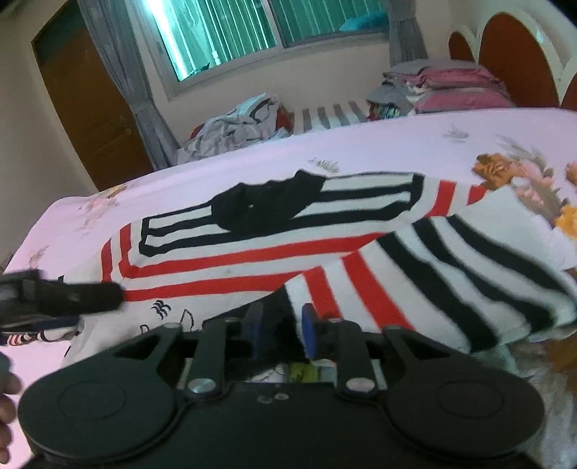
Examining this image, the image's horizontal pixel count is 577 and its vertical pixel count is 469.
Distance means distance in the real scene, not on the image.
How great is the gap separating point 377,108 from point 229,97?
1.014 metres

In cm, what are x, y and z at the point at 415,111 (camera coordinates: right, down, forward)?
(45.1, -45.9, 75.3)

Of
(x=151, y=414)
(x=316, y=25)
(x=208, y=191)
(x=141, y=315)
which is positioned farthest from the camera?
(x=316, y=25)

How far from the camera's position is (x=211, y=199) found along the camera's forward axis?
39.4 cm

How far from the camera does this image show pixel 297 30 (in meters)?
1.397

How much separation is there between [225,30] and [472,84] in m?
1.601

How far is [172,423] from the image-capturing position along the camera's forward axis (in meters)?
0.042

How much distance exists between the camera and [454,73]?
688 mm

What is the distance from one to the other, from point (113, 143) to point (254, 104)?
1351 mm

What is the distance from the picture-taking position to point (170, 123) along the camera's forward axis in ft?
5.673

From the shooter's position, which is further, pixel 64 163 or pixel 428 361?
pixel 64 163

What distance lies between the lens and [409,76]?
0.800 metres

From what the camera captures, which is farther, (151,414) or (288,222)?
(288,222)

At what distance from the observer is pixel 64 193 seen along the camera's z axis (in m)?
1.823

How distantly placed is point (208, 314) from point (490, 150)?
0.432 meters

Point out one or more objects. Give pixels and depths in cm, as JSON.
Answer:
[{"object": "wooden door", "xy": [91, 109], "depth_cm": 157.2}]

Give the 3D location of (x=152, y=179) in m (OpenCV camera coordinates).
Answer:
(-0.306, -0.155, 0.561)

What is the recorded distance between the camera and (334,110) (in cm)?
145.2
